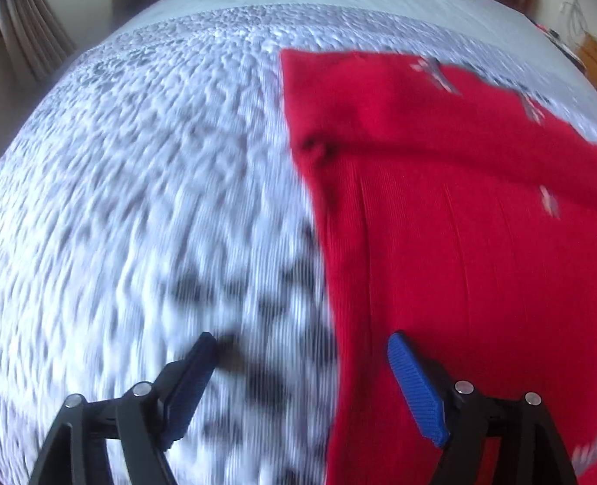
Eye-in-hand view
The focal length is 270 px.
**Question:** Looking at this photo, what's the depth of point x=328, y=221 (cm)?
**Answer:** ~14.2 centimeters.

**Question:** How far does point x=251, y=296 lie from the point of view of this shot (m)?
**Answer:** ~0.127 meters.

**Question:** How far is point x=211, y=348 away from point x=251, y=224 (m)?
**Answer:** ~0.073 meters.

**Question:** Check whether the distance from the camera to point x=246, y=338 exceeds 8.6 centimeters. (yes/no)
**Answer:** Yes.

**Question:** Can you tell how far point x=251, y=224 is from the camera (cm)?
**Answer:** ~15.0 centimeters.

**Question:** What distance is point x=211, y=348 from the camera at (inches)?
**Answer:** ~4.1 inches.

